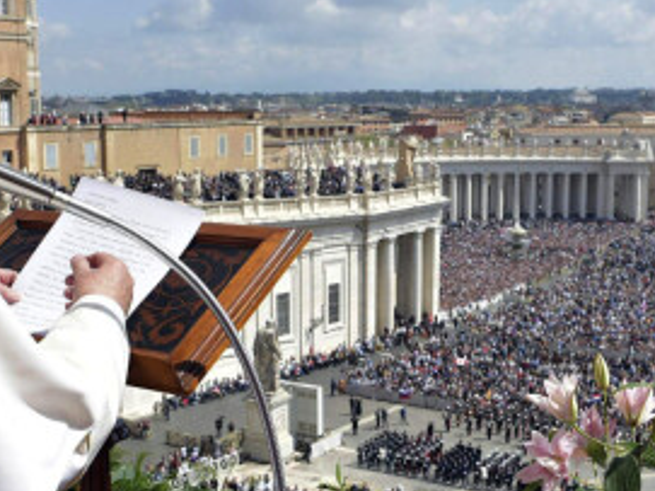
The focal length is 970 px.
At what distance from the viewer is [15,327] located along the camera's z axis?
1675mm

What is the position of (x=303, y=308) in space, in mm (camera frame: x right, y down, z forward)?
(-933, 2348, 36260)

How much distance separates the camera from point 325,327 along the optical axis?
37.1 m

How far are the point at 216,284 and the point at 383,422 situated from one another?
2493cm

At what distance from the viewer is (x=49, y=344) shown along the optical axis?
191cm

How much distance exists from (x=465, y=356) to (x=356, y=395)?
5.51 meters

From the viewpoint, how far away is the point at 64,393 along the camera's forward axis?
5.73ft

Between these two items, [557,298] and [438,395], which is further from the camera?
[557,298]

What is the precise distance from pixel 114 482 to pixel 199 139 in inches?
1483

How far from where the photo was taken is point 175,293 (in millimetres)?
2914

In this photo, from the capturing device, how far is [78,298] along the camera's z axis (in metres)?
2.17

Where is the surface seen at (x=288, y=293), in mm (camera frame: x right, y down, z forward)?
(-1469, 1804, 36146)

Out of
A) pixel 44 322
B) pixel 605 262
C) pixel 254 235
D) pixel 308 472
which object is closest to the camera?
pixel 44 322

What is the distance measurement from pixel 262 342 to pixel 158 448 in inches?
171

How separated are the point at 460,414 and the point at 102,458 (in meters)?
25.4

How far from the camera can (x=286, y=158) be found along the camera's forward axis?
59.8 m

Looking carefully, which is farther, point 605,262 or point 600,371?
point 605,262

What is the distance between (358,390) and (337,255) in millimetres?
8187

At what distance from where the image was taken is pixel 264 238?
304 centimetres

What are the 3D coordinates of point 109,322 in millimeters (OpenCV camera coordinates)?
(-467, 166, 2065)

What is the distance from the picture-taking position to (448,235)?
75711 mm

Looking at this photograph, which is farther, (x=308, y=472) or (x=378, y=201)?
(x=378, y=201)

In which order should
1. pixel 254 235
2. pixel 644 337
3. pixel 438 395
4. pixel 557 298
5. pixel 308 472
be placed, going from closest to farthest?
pixel 254 235
pixel 308 472
pixel 438 395
pixel 644 337
pixel 557 298
